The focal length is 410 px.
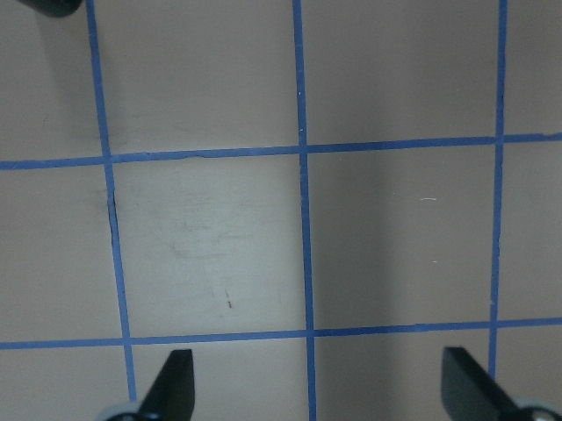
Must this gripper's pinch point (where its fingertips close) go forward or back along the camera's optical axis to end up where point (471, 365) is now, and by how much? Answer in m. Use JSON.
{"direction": "back", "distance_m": 0.032}

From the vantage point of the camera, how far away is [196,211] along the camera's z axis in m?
0.510

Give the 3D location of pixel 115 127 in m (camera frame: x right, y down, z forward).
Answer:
(-0.206, -0.100, 0.495)

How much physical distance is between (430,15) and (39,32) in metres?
0.463

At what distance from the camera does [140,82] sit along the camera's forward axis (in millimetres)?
487

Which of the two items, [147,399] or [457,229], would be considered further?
[457,229]

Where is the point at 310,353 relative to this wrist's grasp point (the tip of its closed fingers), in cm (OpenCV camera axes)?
(2.2, 13.1, 37.7)

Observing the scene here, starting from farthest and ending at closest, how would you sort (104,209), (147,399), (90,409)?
(90,409) > (104,209) > (147,399)

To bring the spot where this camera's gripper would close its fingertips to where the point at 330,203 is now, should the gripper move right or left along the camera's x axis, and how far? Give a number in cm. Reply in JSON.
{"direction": "right", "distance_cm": 4.5}

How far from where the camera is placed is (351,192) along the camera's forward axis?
1.664 ft

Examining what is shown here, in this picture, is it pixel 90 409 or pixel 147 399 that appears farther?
pixel 90 409

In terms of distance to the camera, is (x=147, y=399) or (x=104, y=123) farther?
(x=104, y=123)

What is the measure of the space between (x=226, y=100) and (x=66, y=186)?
22.7 cm

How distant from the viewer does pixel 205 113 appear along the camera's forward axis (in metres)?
0.493

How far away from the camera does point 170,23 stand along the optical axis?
1.566ft

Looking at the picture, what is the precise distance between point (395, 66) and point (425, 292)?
0.940 feet

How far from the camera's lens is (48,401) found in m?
0.547

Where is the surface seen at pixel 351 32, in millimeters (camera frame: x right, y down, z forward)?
(79, -210, 479)

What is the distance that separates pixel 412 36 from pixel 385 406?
478 mm

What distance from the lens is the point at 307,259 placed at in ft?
1.705

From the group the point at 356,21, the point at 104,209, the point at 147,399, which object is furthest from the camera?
the point at 104,209

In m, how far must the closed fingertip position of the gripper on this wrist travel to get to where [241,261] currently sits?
0.366

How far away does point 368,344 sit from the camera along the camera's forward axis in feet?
1.760

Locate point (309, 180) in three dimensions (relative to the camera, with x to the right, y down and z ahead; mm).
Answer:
(31, -37, 505)

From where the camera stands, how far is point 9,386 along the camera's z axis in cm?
54.3

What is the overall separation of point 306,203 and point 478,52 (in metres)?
0.274

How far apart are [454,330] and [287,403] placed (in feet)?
0.798
